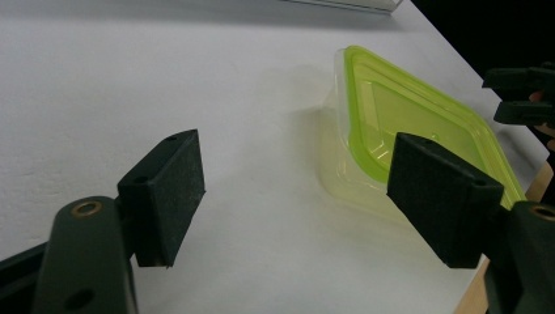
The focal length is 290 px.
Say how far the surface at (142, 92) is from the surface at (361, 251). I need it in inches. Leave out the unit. 6.2
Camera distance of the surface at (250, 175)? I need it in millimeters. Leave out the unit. 161
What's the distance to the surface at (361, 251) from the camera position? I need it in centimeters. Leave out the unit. 17.0
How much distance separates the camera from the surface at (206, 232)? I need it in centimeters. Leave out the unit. 13.3
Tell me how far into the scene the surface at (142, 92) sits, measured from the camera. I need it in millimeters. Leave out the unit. 156
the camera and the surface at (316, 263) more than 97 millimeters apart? yes
